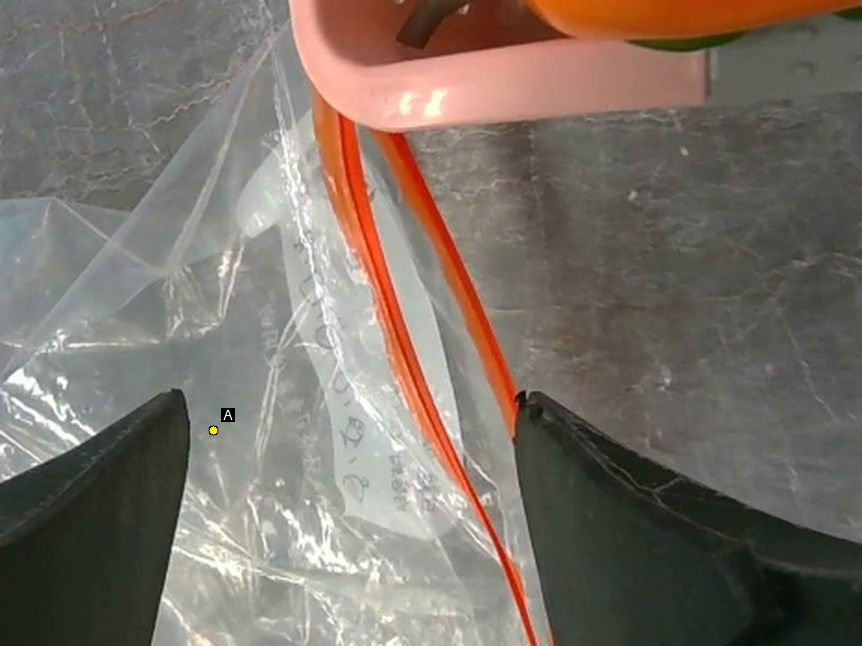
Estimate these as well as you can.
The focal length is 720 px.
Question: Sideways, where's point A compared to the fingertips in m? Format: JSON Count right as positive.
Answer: {"right_m": -0.054}

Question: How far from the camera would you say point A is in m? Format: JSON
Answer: {"value_m": 0.278}

